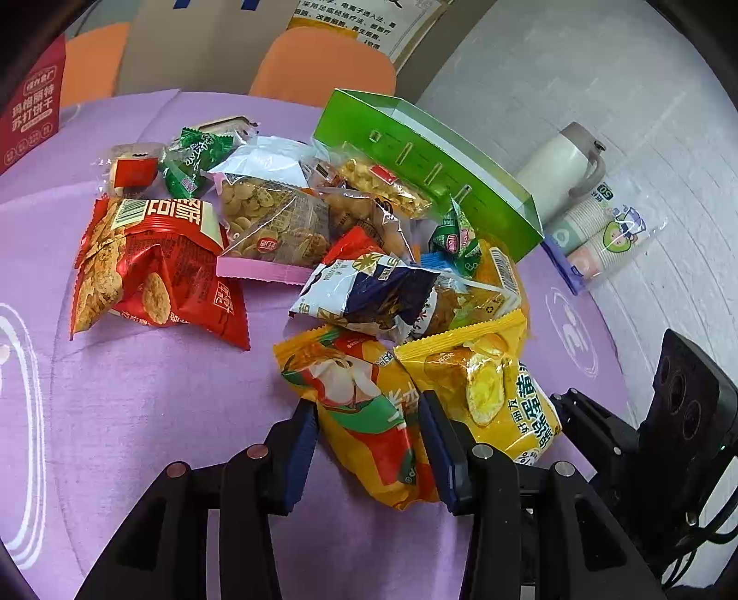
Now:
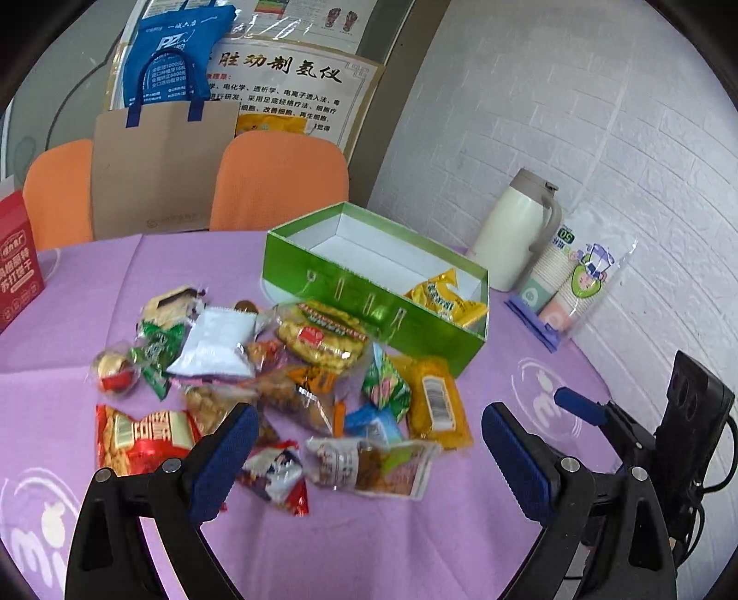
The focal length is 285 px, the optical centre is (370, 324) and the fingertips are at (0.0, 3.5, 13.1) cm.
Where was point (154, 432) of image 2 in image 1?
[178, 211]
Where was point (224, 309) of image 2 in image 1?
[281, 138]
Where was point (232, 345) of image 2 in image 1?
[295, 157]
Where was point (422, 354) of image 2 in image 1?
[484, 231]
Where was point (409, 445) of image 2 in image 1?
[489, 290]
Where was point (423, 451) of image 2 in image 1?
[501, 299]
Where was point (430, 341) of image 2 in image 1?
[489, 225]
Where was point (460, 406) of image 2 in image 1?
[523, 287]
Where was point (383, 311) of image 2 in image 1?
[443, 189]
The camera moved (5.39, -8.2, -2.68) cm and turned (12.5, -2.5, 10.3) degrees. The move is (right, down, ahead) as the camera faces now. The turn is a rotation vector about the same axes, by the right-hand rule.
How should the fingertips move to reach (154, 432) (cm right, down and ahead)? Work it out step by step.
Match in image 1: (178, 211)
Lens distortion: too large to triangulate
Depth by eye ~ 13.6 cm
Right of the camera ~ -14.1 cm
Down from the camera ~ 7.0 cm
Offset = (right, down, depth) - fingertips = (-14.1, 7.0, 13.6) - (0.0, 3.5, 13.1) = (-14.1, 3.5, 0.5) cm
Would the fingertips close on that exact spot? no
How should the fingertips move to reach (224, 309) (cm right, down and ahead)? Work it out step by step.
Match in image 1: (281, 138)
Lens distortion: too large to triangulate
Depth by eye ~ 25.2 cm
Right of the camera ~ -14.2 cm
Down from the camera ~ -1.4 cm
Offset = (right, down, depth) - fingertips = (-14.2, -1.4, 25.2) - (0.0, 3.5, 13.1) = (-14.2, -4.9, 12.1) cm
Would the fingertips close on that exact spot? no
